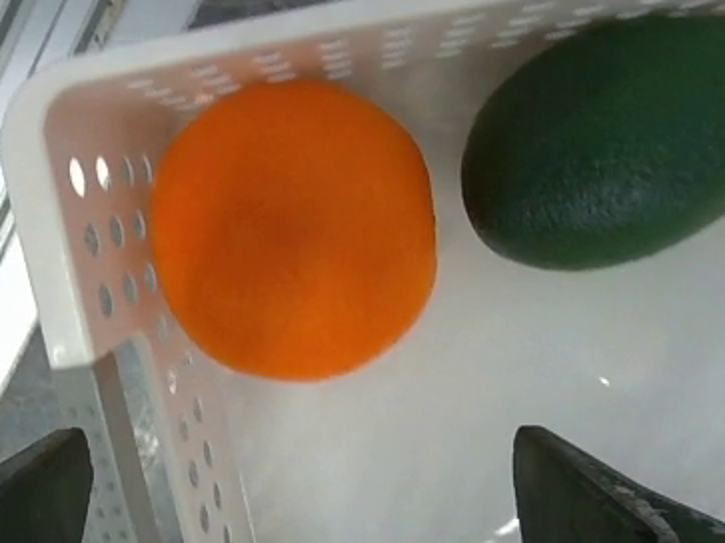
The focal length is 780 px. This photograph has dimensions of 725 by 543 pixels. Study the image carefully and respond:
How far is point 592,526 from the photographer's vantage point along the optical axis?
108 mm

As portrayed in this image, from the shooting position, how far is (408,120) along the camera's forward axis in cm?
24.2

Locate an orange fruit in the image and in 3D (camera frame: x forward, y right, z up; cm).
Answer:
(292, 228), at (18.6, -1.7, 1.0)

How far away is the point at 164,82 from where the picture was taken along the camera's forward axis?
178 millimetres

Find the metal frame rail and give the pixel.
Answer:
[0, 204]

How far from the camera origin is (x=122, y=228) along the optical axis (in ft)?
0.65

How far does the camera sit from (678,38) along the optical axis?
19.0 centimetres

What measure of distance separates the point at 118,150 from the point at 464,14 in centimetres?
9.2

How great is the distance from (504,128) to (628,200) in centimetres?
3.4

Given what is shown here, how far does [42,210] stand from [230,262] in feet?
0.15

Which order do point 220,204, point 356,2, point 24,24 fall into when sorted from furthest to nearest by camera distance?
point 24,24
point 220,204
point 356,2

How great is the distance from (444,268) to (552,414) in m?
0.06

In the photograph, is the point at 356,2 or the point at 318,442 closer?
the point at 356,2

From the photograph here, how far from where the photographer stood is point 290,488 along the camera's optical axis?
0.858 feet

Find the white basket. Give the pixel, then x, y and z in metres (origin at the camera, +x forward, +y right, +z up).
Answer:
(108, 444), at (0.171, -0.058, -0.039)

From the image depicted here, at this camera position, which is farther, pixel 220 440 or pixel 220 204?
pixel 220 440

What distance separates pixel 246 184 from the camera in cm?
18.6

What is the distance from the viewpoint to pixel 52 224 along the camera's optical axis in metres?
0.17

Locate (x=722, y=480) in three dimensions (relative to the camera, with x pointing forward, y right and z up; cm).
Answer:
(26.1, 11.9, -7.0)

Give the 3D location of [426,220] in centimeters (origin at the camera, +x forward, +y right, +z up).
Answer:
(20.0, 1.6, 1.2)
